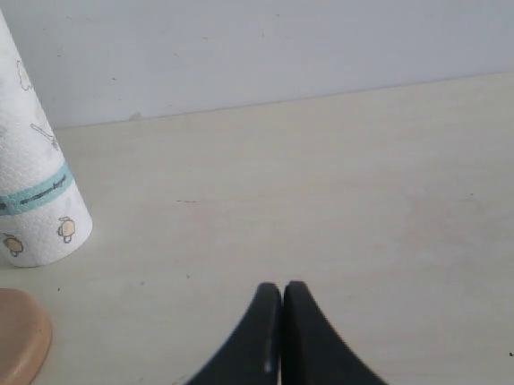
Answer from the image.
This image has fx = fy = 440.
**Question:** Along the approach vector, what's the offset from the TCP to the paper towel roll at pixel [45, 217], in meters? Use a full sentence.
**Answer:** Depth-wise, along the approach, the paper towel roll at pixel [45, 217] lies in front of the fingers by 0.27 m.

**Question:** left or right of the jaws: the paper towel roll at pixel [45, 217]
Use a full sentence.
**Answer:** To reach the paper towel roll at pixel [45, 217], the hand has to go left.

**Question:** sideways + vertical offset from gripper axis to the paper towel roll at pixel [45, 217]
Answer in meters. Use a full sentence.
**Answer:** To line the gripper up with the paper towel roll at pixel [45, 217] in its own frame, it should move 0.21 m left and 0.08 m down.

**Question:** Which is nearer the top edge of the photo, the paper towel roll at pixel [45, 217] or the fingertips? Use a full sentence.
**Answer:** The paper towel roll at pixel [45, 217] is closer to the top edge than the fingertips.

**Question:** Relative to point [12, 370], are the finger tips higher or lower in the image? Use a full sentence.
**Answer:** In the image, the finger tips appear higher than point [12, 370].

